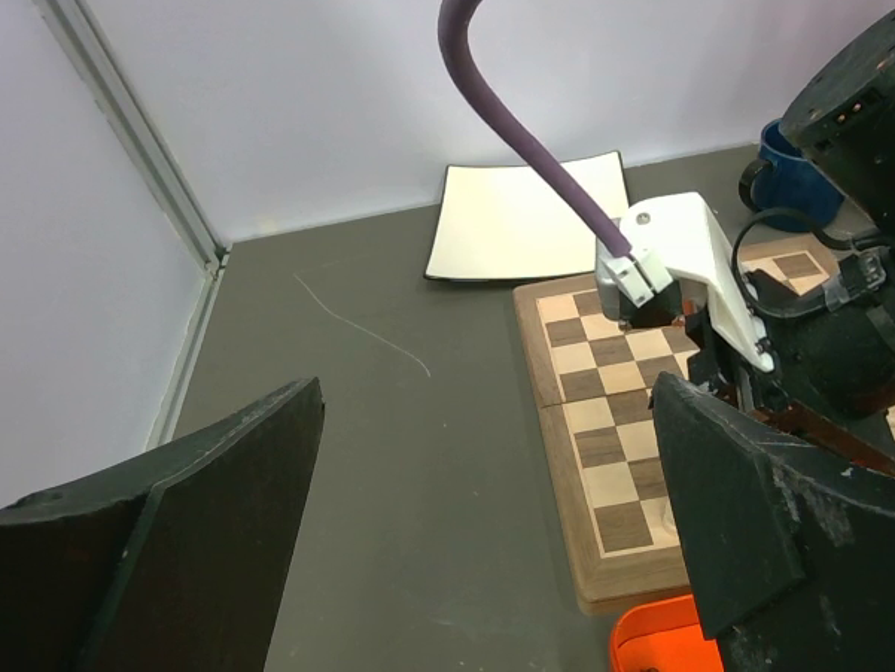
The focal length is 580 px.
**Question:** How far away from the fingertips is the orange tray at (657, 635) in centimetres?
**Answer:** ~27.4 centimeters

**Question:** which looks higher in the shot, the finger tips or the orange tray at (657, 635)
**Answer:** the finger tips

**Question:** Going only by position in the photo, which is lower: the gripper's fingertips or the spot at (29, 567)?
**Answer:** the spot at (29, 567)

